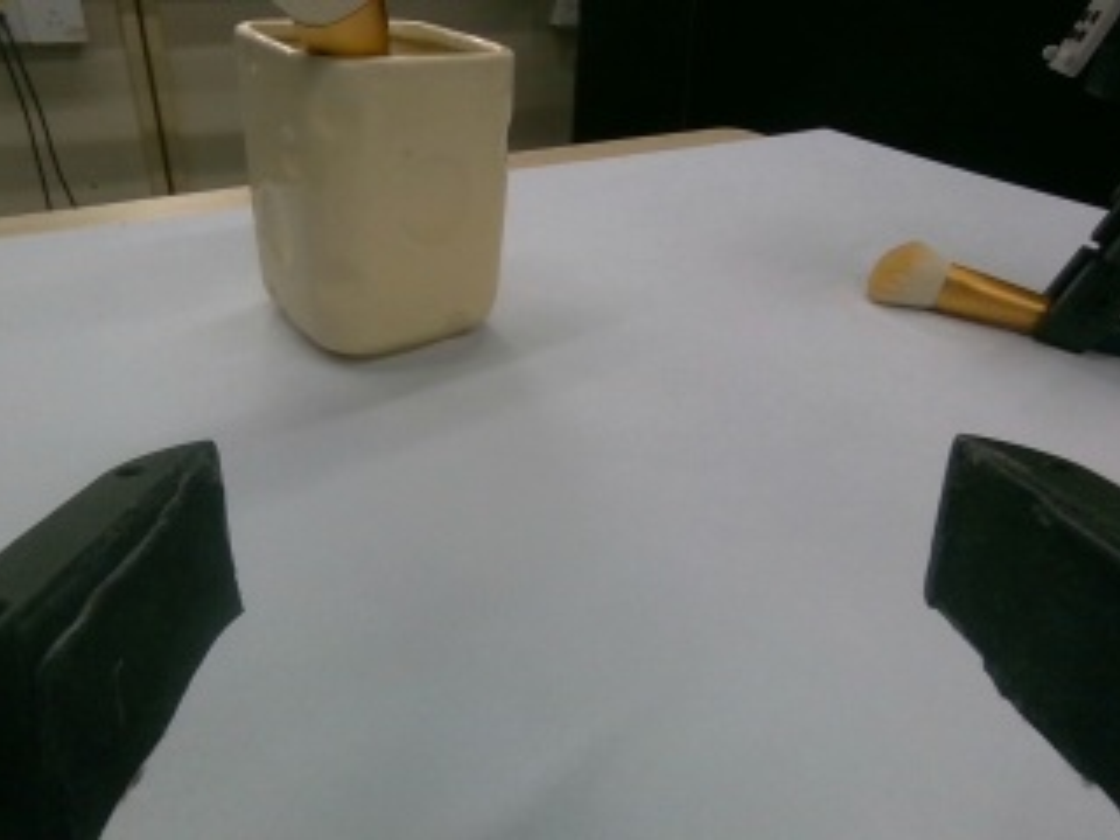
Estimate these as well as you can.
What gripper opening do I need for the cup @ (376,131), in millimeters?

About 94 mm.

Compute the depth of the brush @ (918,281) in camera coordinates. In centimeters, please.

About 36.3 cm.

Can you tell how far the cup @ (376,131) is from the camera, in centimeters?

About 24.4 cm.

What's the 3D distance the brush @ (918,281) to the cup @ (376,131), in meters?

About 0.270 m.

